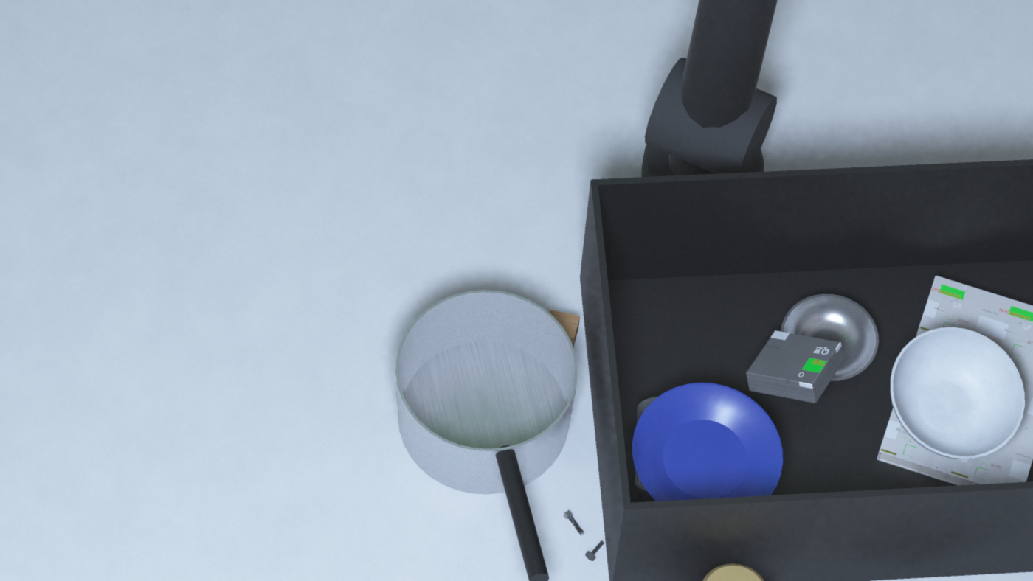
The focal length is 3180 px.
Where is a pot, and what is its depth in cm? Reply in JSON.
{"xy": [488, 399], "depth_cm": 359.0}
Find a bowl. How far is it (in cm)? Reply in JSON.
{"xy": [957, 393], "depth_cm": 358.3}
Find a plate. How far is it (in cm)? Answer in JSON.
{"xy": [706, 445], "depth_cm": 349.0}
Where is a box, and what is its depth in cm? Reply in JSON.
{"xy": [795, 366], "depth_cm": 353.5}
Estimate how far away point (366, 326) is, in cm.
363.4
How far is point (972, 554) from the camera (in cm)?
346.1
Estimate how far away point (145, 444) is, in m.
3.55
